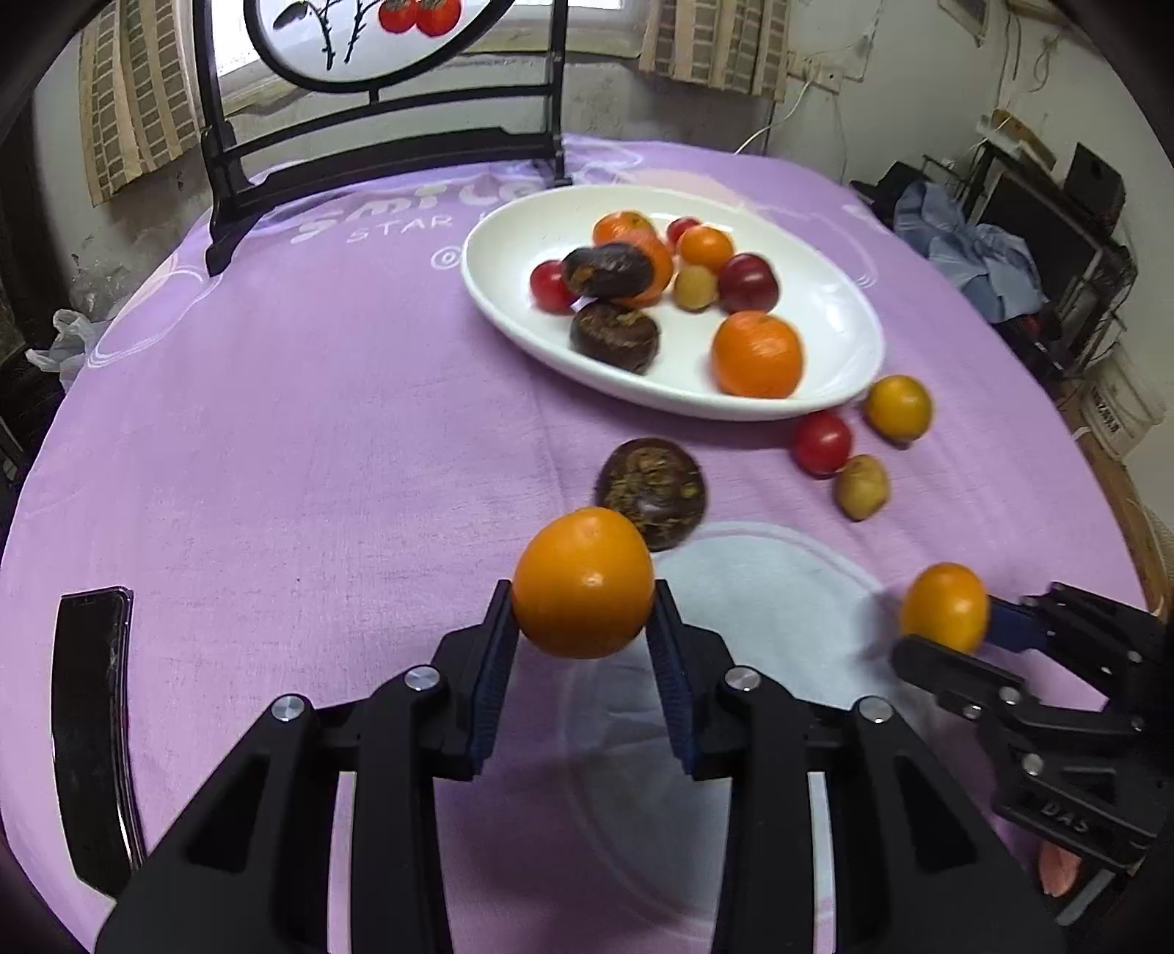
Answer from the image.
If a cord tied at the lens exactly reached the small orange fruit located at column 585, row 574, would it be too short for the red tomato located at column 821, row 448?
a. yes b. no
-> a.
Would the red tomato located at column 821, row 448 need a longer hook than the small orange fruit located at column 585, row 574 to pull it in to the camera?
a. no b. yes
-> b.
Does the red tomato located at column 821, row 448 appear somewhere other than right of the photo's centre?
a. yes b. no
-> b.
Suppose the frame were flipped horizontally; would the red tomato located at column 821, row 448 then be leftward of the small orange fruit located at column 585, row 574?
a. yes b. no
-> a.
